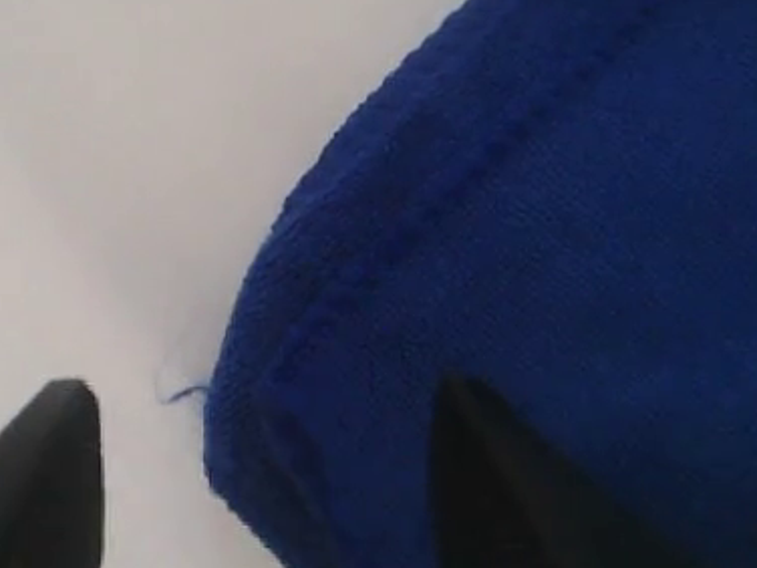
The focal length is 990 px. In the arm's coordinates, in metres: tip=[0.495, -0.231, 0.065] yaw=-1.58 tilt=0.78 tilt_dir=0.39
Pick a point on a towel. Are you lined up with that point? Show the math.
Towel: pixel (655, 148)
Going straight down, the gripper lands at: (362, 473)
Offset right in the image ≈ 0.050 m
Offset up in the image ≈ 0.048 m
Image right, in the arm's axes = (cos(yaw), sin(yaw)) = (cos(-1.58), sin(-1.58)) = (-0.009, -1.000)
Image up, in the arm's axes = (-sin(yaw), cos(yaw)) = (1.000, -0.009)
Move = offset right · image right + offset up · image up = 0.050 · (-0.009, -1.000) + 0.048 · (1.000, -0.009) = (0.048, -0.050) m
New position = tip + move = (0.495, -0.231) + (0.048, -0.050) = (0.543, -0.281) m
Distance to move = √(0.048² + (-0.050)²) = 0.069 m
Lined up (within 0.02 m)? 0.069 ≥ 0.02, so no
